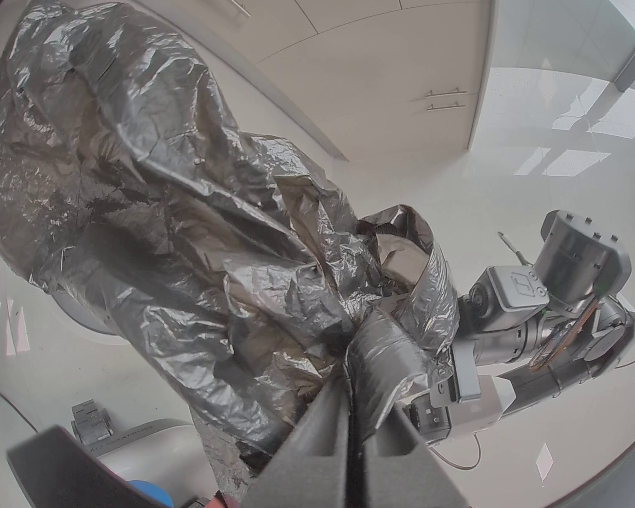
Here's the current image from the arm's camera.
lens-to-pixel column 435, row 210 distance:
0.972 m.
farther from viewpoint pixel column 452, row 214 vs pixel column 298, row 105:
Pixel column 452, row 214.
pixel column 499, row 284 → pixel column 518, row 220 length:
1.095 m.
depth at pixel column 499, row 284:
0.087 m.
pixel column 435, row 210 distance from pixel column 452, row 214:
0.086 m.
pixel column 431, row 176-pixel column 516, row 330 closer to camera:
Pixel column 516, row 330.
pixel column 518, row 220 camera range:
0.758 m.
